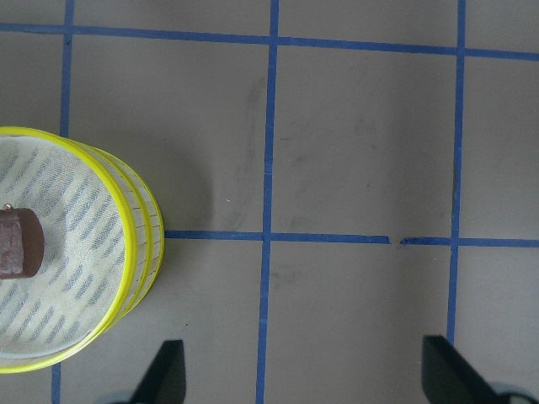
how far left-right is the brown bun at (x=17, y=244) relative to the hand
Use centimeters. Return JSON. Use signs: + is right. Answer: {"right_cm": -23.2}
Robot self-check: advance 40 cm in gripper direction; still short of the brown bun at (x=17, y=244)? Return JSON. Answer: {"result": false}
